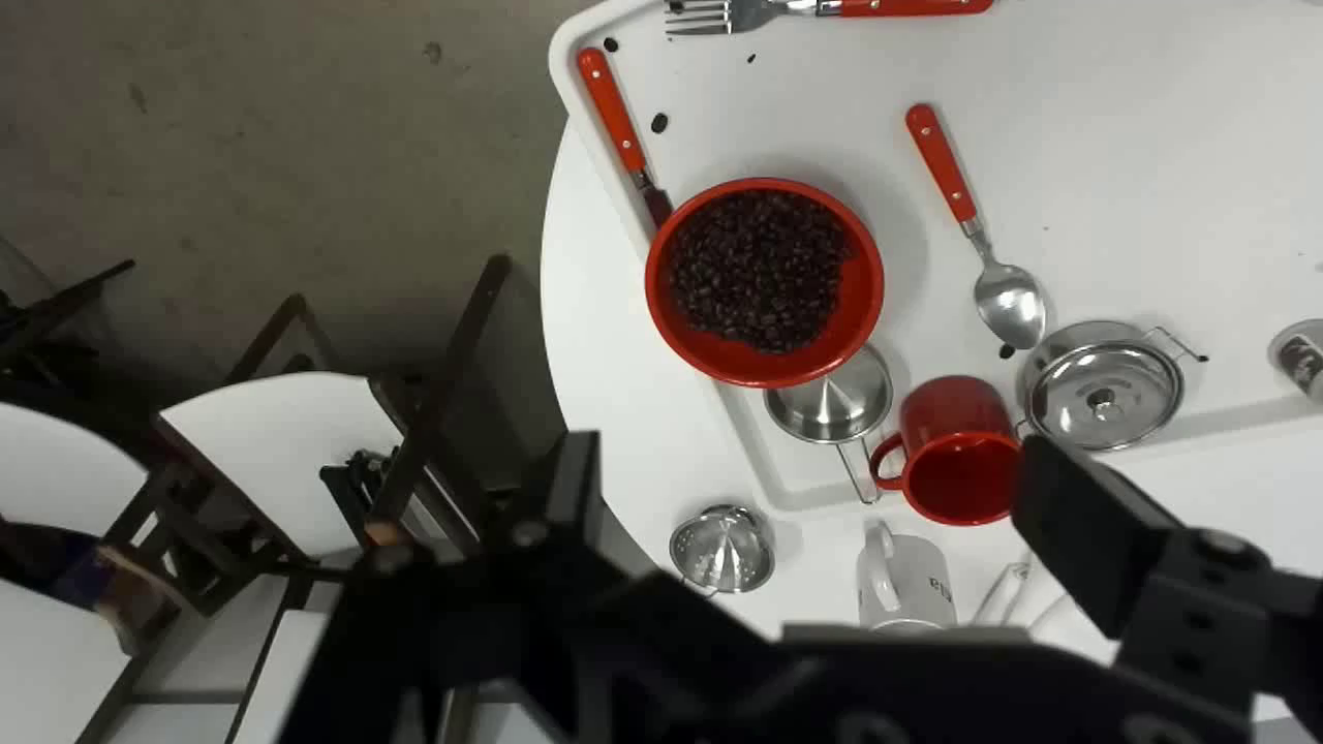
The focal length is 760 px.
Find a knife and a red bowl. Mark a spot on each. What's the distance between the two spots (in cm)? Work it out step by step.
Knife: at (622, 135), depth ≈ 52.7 cm
Red bowl: at (854, 295), depth ≈ 54.6 cm
Gap across the image ≈ 19.8 cm
Depth gap = 54.6 − 52.7 = 1.9 cm
Straight-line distance = √(gap across the image² + depth gap²) = √(19.8² + 1.9²) = 19.9 cm
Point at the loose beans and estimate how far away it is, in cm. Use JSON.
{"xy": [660, 123], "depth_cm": 52.5}
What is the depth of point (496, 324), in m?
1.580
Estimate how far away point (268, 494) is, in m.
1.357
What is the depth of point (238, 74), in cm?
134.0
